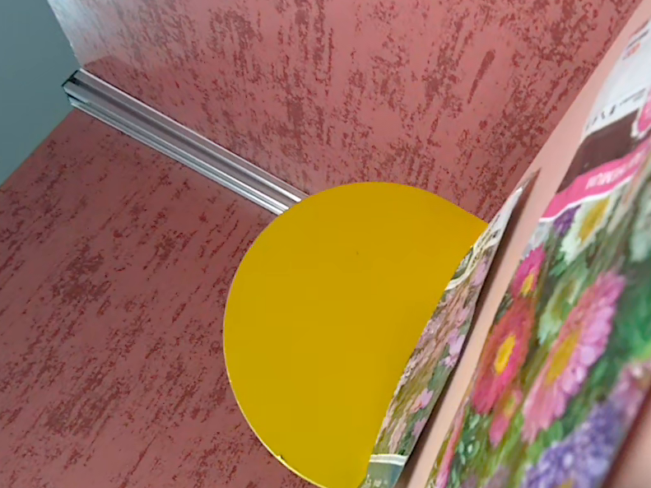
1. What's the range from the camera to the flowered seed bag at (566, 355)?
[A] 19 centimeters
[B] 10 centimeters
B
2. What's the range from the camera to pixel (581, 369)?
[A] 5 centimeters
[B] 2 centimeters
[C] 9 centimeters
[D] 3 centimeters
C
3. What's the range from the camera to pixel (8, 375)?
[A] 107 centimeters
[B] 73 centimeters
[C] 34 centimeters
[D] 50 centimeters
B
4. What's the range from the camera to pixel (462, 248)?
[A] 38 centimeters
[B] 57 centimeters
A
